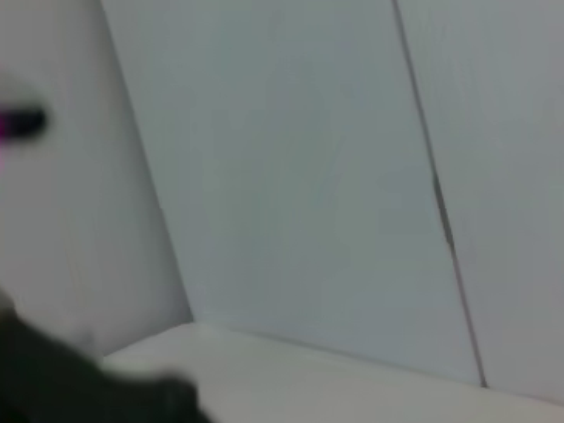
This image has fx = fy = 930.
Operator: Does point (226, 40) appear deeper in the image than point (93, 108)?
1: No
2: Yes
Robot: 1
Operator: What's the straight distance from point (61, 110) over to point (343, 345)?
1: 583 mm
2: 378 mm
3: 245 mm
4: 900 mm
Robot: 2
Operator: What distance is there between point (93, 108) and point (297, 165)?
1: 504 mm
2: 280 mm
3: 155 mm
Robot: 2
